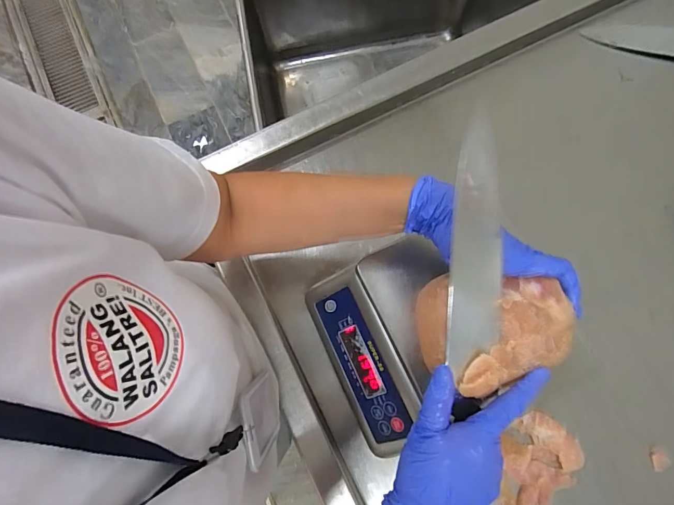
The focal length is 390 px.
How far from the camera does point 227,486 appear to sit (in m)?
0.274

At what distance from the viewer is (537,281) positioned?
339 millimetres

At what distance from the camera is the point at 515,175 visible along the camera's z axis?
590 mm

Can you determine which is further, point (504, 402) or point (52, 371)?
point (504, 402)

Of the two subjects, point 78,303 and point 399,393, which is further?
point 399,393

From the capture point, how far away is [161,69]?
1570 millimetres

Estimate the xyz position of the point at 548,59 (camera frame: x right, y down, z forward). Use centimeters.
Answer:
(32.7, -29.8, 61.0)

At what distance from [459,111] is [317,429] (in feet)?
1.572

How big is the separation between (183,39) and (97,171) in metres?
1.633

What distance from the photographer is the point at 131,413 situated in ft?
0.693

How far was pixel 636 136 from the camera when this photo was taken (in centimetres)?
60.3

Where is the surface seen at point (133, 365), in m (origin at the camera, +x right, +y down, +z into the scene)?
(-0.112, 0.062, 0.213)

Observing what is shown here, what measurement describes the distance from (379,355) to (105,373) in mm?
312

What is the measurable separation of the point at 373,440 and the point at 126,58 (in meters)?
1.773

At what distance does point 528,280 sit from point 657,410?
0.345 meters

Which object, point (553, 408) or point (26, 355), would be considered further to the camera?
point (553, 408)

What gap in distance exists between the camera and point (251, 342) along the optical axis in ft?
1.415

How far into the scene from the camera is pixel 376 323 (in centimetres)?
44.9

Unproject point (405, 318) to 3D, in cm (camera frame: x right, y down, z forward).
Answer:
(7.4, 7.1, 42.4)

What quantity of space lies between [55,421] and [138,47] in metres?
1.803

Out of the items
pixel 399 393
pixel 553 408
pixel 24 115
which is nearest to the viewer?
pixel 24 115

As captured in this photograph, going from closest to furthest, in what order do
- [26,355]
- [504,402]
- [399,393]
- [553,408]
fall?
[26,355], [504,402], [399,393], [553,408]

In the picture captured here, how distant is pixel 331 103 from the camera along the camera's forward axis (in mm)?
551
